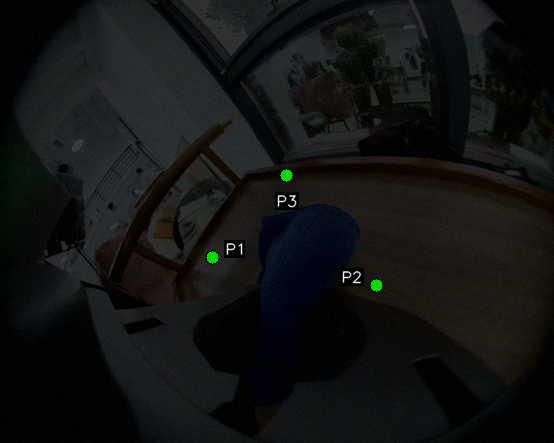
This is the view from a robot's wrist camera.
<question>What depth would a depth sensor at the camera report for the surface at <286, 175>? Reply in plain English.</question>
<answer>The picture puts the surface at <286, 175> at a depth of 21.0 centimetres.</answer>
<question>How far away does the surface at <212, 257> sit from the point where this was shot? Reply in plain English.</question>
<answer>In this image, the depth of the surface at <212, 257> is roughly 19.9 centimetres.</answer>
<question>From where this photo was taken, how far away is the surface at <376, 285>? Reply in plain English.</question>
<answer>The camera's distance to the surface at <376, 285> comes out to 7.4 centimetres.</answer>
